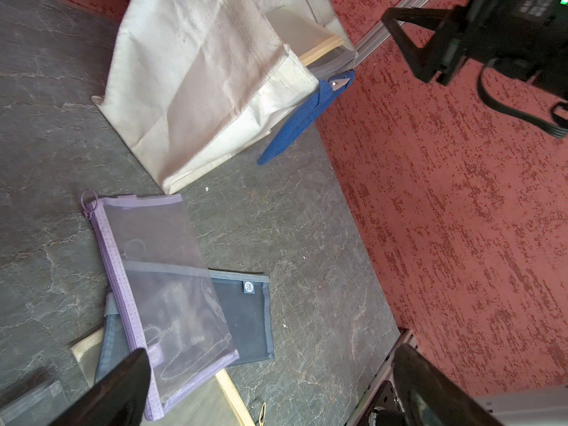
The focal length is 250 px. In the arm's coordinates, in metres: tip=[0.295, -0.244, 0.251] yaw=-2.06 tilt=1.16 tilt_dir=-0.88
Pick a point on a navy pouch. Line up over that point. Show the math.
Navy pouch: pixel (247, 316)
Spot straight below the gripper: (117, 369)
Gap right in the image: about 0.155 m
Gap up in the image: about 0.066 m
Image right, in the arm's axes = (cos(yaw), sin(yaw)) = (cos(-2.06), sin(-2.06)) = (-0.470, -0.883)
Image up, in the arm's axes = (-sin(yaw), cos(yaw)) = (0.883, -0.470)
Move = gap right * image right + gap up * image up = 0.155 * (-0.470, -0.883) + 0.066 * (0.883, -0.470) = (-0.015, -0.168) m
Target = tip + move = (0.295, -0.244) + (-0.015, -0.168) = (0.280, -0.412) m
Distance to move = sqrt((-0.015)^2 + (-0.168)^2) = 0.169 m
Already lined up (within 0.02 m)? 0.169 >= 0.02, so no
